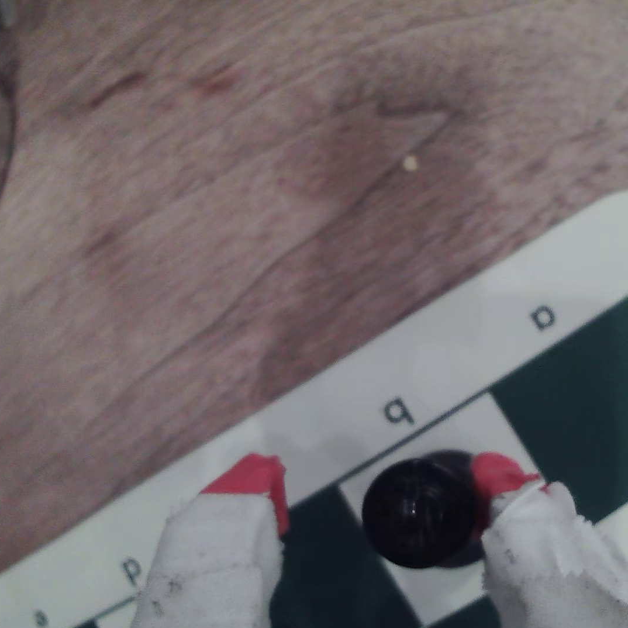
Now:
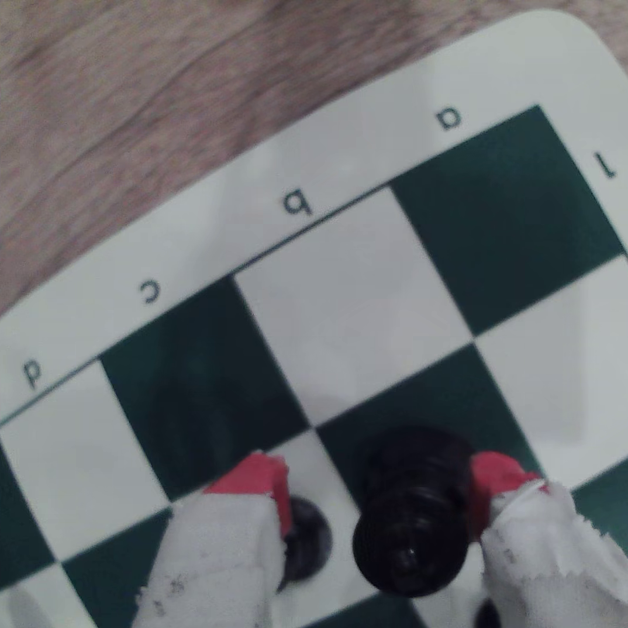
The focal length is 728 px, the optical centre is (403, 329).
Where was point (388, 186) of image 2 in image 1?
[488, 392]
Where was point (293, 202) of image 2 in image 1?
[394, 411]
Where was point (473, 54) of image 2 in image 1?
[562, 246]
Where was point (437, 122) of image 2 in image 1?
[532, 322]
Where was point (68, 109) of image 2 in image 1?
[149, 305]
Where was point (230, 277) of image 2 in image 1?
[334, 486]
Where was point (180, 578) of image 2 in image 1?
on the gripper
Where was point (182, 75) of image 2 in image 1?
[267, 275]
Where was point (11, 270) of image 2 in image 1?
[102, 468]
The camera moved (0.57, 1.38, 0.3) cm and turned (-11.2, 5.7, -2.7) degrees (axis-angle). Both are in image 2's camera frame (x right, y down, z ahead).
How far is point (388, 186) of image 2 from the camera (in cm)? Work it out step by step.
In image 1: (488, 392)
Lens distortion: small
With the camera's turn undone = (488, 392) rotated by (11.2, -5.7, 2.7) degrees = (415, 251)
Disparity in y = 251 - 186 = 65 px
Pixels from centre = 251 - 329 = -78 px
Depth = (focal length × move down - pixels from centre × move ahead) / disparity = (728 × 1.38 - (-78) × 0.3) / 65 = (1004.64 - (-23.4)) / 65 = 1028.04 / 65 = 15.8 cm
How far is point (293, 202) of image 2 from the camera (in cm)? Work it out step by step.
In image 1: (394, 411)
Lens distortion: small
With the camera's turn undone = (394, 411) rotated by (11.2, -5.7, 2.7) degrees = (321, 266)
Disparity in y = 266 - 202 = 64 px
Pixels from centre = 266 - 329 = -63 px
Depth = (focal length × move down - pixels from centre × move ahead) / disparity = (728 × 1.38 - (-63) × 0.3) / 64 = (1004.64 - (-18.9)) / 64 = 1023.54 / 64 = 16.0 cm
